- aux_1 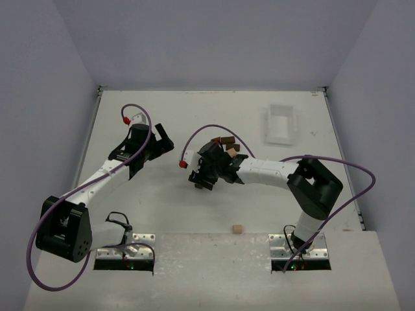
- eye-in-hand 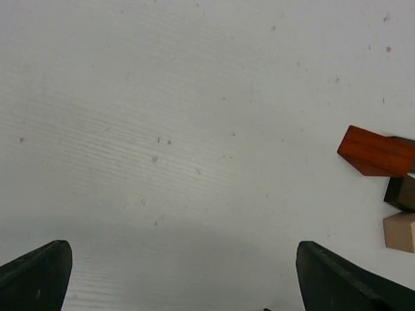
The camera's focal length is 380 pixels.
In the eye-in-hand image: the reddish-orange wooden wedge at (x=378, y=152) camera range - 321 millimeters.
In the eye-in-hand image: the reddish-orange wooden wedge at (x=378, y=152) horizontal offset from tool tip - Right 162 millimeters.
